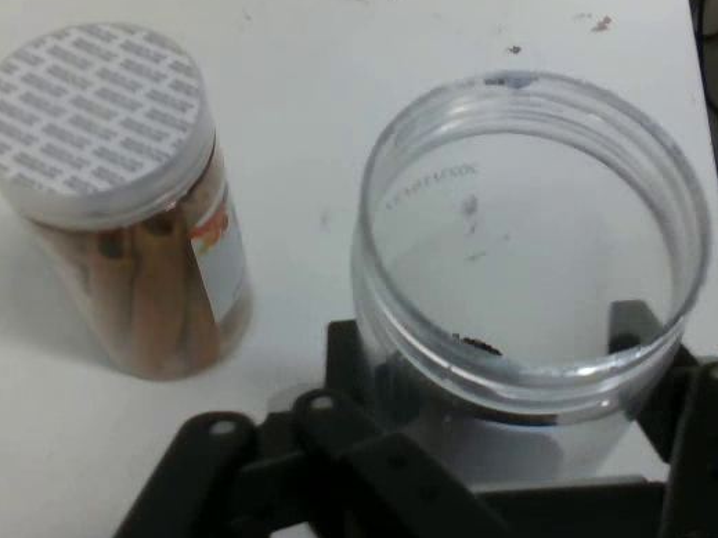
Between pixel (267, 187) and pixel (258, 537), what's closest to the camera? Pixel (258, 537).
Give me the range from the camera to pixel (401, 479). A rough figure will do. 11 cm.
What is the depth value of pixel (7, 418)? A rough figure will do. 31 cm.
Which sits closer to the camera, pixel (126, 202) or pixel (693, 90), in this frame? Pixel (126, 202).
How far into the scene is pixel (86, 371), counting from the camera? A rough figure will do. 32 cm.
If I drew a straight line from pixel (7, 418) to pixel (267, 187), how long would it be? A rough figure will do. 14 cm.
How far is pixel (693, 90) away from pixel (401, 479)? A rough figure will do. 34 cm.
